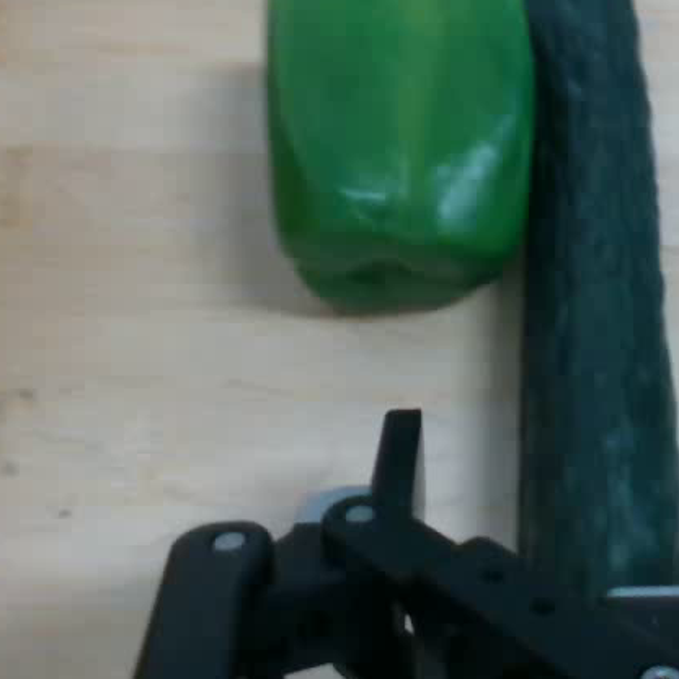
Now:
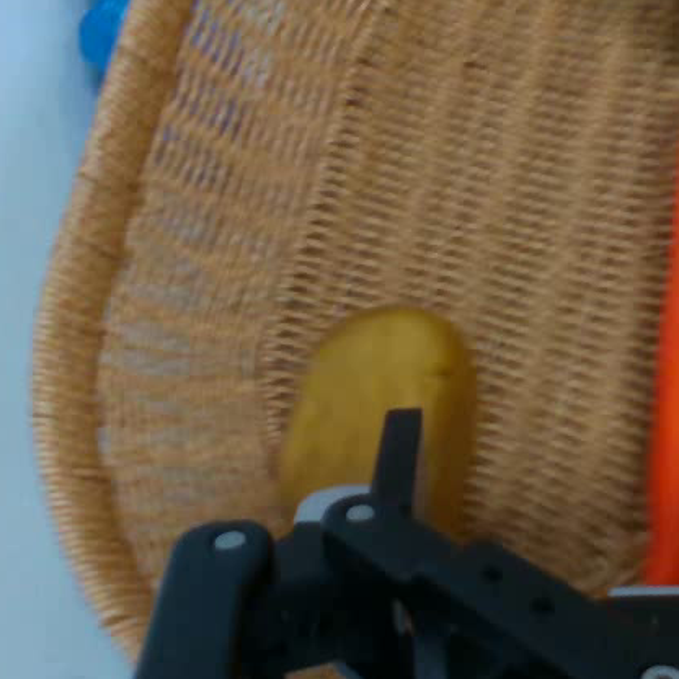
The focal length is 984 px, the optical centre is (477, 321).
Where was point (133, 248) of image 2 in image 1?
out of view
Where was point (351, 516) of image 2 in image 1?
on the gripper
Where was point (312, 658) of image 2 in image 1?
on the gripper
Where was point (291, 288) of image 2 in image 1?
out of view
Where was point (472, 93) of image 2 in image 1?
out of view
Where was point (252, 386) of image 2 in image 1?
out of view
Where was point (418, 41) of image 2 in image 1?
out of view
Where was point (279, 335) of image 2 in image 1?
out of view
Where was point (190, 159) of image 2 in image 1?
out of view
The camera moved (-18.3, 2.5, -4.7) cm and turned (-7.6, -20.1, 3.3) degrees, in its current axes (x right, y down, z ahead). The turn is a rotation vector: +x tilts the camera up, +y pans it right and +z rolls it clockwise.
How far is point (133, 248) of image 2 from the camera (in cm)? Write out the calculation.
Match in image 1: out of view, so can't triangulate
Depth by eye ~ 34.6 cm
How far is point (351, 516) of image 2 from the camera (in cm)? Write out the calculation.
Match in image 1: it moves with the camera, so can't triangulate
Depth by eye ~ 13.6 cm
